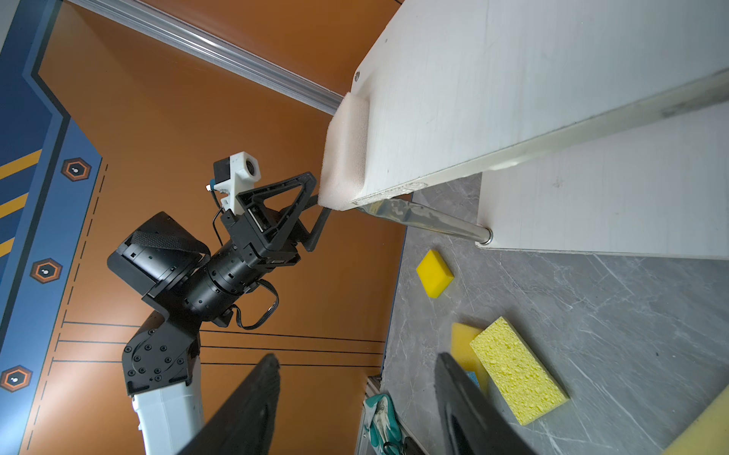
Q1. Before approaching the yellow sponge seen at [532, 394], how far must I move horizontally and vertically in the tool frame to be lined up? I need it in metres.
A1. right 0.259, then down 0.289

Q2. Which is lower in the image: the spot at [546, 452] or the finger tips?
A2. the spot at [546, 452]

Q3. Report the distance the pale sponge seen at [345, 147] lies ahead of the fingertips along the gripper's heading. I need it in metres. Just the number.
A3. 0.213

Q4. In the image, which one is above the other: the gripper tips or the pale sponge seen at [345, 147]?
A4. the pale sponge seen at [345, 147]

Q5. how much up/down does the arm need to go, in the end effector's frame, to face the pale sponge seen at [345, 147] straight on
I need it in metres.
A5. up 0.030

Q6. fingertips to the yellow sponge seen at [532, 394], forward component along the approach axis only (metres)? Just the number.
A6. 0.159

